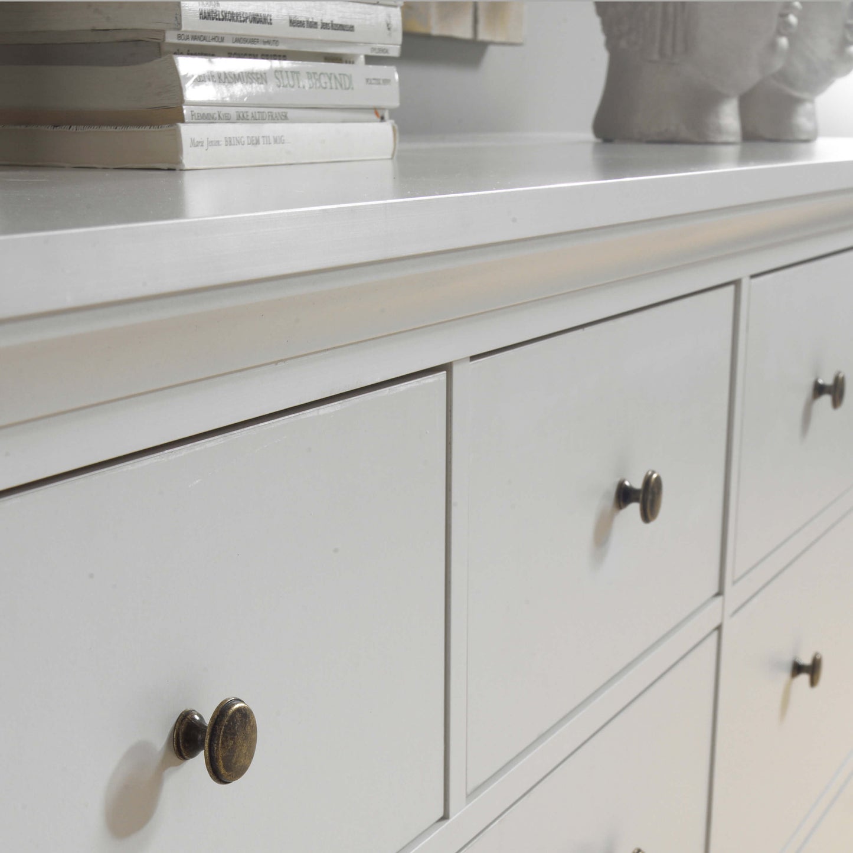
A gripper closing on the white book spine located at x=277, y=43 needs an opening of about 10 millimeters.
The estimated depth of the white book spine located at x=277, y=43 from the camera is 1152 millimeters.
